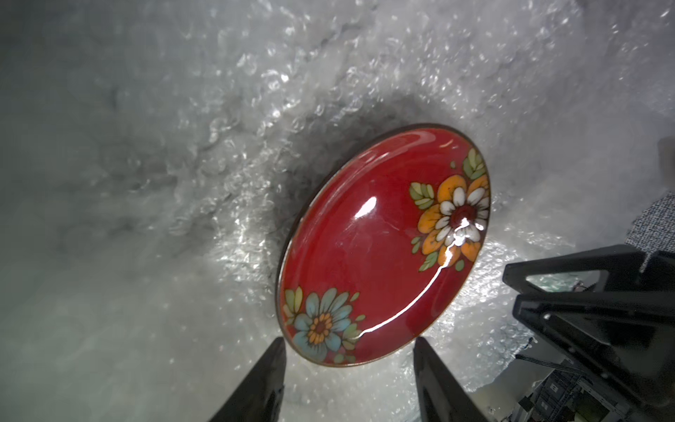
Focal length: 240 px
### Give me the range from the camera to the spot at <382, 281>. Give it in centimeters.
~16.1 cm

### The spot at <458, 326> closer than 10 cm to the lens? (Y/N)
N

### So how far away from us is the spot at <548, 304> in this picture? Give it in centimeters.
~12.7 cm

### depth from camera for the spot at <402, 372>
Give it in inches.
~10.3 in

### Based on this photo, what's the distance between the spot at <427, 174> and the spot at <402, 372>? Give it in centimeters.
~22.2 cm

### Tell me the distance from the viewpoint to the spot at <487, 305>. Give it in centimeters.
~29.5 cm

